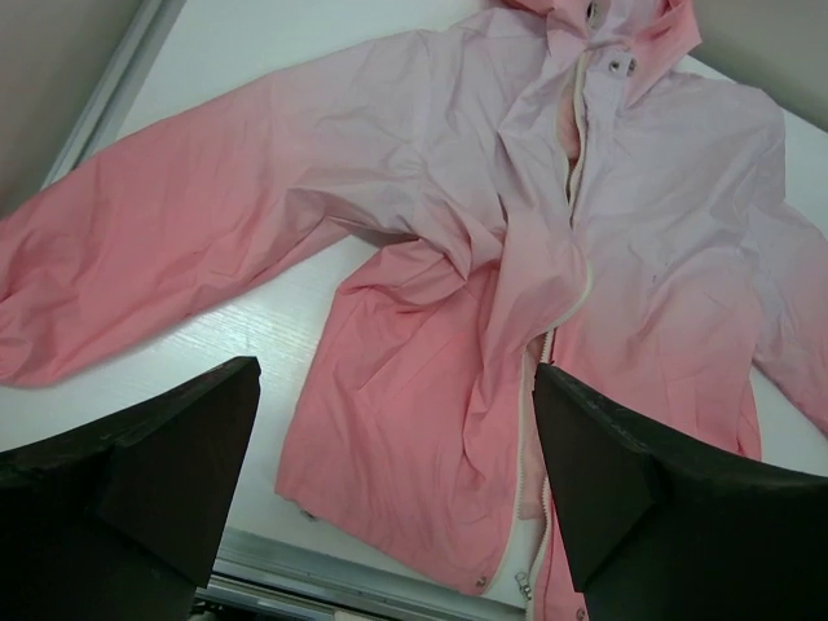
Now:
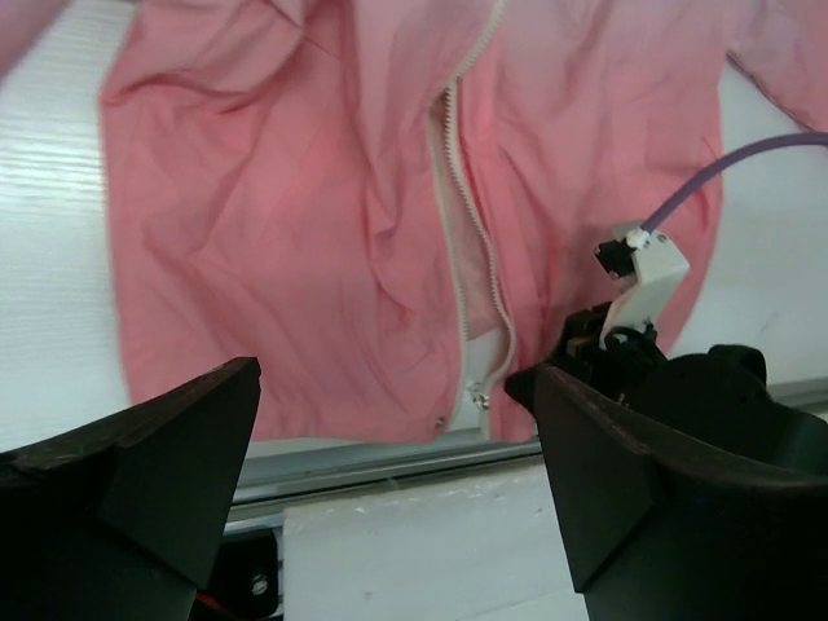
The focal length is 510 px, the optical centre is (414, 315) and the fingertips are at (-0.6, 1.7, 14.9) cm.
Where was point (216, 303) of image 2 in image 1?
[357, 428]
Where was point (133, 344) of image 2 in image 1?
[298, 434]
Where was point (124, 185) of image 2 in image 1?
[335, 337]
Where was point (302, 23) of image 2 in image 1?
[466, 278]
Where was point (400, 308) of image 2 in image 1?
[475, 472]
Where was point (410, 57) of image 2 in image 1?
[524, 310]
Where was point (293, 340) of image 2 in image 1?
[394, 471]
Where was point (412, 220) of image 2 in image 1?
[498, 413]
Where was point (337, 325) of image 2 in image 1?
[427, 470]
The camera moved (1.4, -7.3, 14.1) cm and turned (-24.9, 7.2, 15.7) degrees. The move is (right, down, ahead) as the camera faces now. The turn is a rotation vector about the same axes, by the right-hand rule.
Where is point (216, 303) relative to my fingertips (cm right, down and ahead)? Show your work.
Match in image 1: (357, 428)
Lens distortion: small
Without the rotation = (357, 428) rotated by (24.9, -7.2, -15.7) degrees = (294, 226)
Disparity in x = 294 - 216 = 78 px
Pixels from centre = 294 - 414 = -120 px
Depth = (focal length * move right - pixels from centre * move ahead) / disparity = (510 * 1.4 - (-120) * 14.1) / 78 = (714 - (-1692)) / 78 = 2406 / 78 = 30.8 cm
Right of the camera = (x - centre x) * depth / focal length = (216 - 414) * 30.8 / 510 = -12.0 cm
Down from the camera = (y - centre y) * depth / focal length = (303 - 315) * 30.8 / 510 = -0.7 cm
Offset = (right, down, depth) - fingertips = (-12.0, -0.7, 30.8) - (-0.6, 1.7, 14.9) = (-11.4, -2.4, 15.9) cm
Would closing now pinch that exact spot? no
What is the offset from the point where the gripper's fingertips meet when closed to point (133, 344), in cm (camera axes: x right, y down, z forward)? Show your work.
Match in image 1: (298, 434)
Lens distortion: small
Without the rotation = (298, 434) rotated by (24.9, -7.2, -15.7) degrees = (238, 248)
Disparity in x = 238 - 133 = 105 px
Pixels from centre = 238 - 414 = -176 px
Depth = (focal length * move right - pixels from centre * move ahead) / disparity = (510 * 1.4 - (-176) * 14.1) / 105 = (714 - (-2481.6)) / 105 = 3195.6 / 105 = 30.4 cm
Right of the camera ≈ -16.9 cm
Down from the camera ≈ 1.8 cm
Offset = (right, down, depth) - fingertips = (-16.9, 1.8, 30.4) - (-0.6, 1.7, 14.9) = (-16.3, 0.1, 15.5) cm
Would closing now pinch that exact spot? no
